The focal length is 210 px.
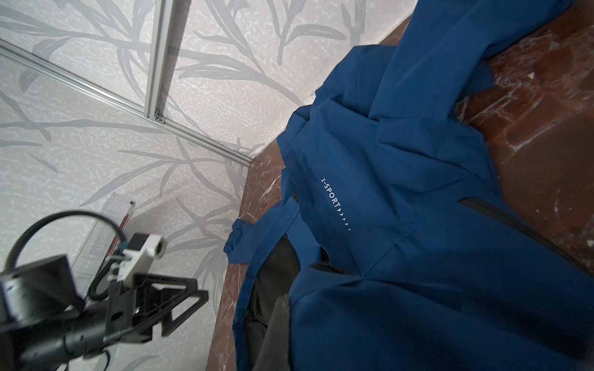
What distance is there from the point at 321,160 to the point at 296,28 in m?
0.321

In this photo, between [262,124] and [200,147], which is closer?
[262,124]

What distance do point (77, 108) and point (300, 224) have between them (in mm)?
803

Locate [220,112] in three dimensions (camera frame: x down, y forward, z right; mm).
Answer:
(-241, 718, -236)

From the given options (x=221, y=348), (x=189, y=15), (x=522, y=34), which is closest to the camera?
(x=522, y=34)

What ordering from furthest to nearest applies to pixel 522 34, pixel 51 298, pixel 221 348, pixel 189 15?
pixel 221 348 > pixel 189 15 > pixel 51 298 > pixel 522 34

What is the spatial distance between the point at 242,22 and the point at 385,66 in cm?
34.8

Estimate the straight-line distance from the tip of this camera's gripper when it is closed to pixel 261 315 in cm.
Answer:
32.8

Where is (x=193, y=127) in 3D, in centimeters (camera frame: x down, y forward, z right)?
(-21.4, 80.1, -36.9)

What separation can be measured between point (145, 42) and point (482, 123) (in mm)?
718

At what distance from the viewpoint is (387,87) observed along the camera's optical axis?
0.265 metres

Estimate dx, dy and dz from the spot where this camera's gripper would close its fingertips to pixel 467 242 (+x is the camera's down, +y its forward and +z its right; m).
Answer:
(-0.004, 0.090, 0.158)

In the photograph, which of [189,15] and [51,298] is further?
[189,15]

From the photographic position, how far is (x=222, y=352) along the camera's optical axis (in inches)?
22.21

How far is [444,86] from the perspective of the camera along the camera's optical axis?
0.221 m

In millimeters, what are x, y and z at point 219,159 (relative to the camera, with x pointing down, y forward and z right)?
(-108, 884, -296)

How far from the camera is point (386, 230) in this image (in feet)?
0.786

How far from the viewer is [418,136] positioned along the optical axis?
0.238 m

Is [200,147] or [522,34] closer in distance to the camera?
[522,34]

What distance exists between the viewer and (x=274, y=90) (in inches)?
24.31

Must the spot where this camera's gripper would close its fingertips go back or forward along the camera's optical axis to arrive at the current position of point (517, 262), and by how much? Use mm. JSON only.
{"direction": "forward", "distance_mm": 63}

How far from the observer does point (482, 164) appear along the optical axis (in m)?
0.209

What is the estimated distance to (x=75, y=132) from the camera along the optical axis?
2.085 ft

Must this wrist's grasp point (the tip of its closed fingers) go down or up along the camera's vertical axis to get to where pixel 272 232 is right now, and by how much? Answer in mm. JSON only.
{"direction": "down", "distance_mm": 29}

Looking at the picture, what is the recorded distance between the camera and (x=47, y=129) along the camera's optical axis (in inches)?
23.73

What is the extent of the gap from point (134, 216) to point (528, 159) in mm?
867

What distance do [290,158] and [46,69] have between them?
802 mm
